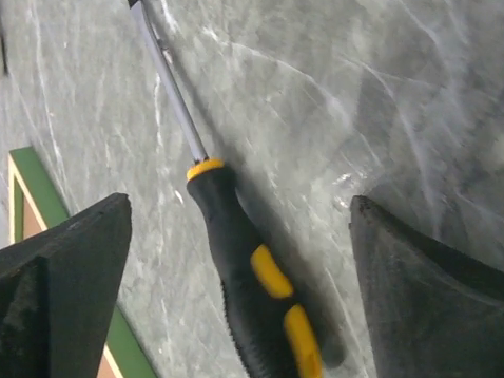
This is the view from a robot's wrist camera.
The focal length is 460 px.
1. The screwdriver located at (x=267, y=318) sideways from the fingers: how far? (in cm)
0.9 to the right
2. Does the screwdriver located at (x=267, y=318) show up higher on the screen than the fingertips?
no
